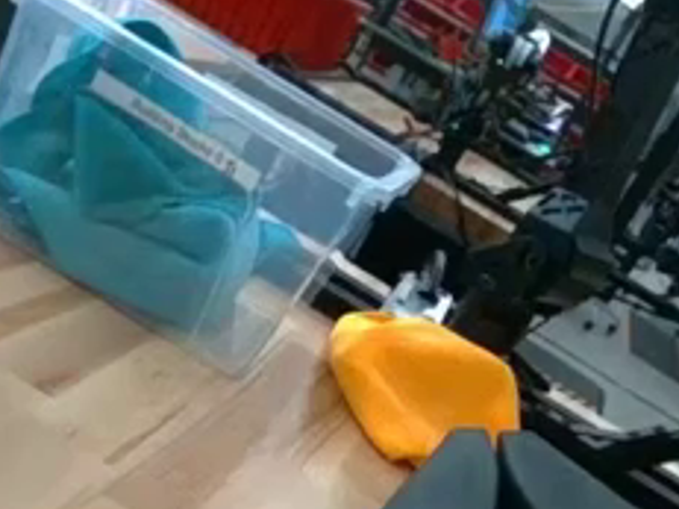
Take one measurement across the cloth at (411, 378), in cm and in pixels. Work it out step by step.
Physical span ≈ 9.8 cm
Opposite edges: (347, 401), (485, 353)
Span in pixels = √((485 − 347)² + (401 − 353)²) = 146 px
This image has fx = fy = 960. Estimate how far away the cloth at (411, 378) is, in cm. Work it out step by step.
Depth = focal length × physical span / span in pixels = 960 × 9.8 / 146 = 64.4 cm
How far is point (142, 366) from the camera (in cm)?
53.3
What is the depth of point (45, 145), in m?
0.562
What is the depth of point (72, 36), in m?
0.530
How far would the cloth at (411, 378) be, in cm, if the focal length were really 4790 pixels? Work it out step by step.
Depth = focal length × physical span / span in pixels = 4790 × 9.8 / 146 = 321.5 cm
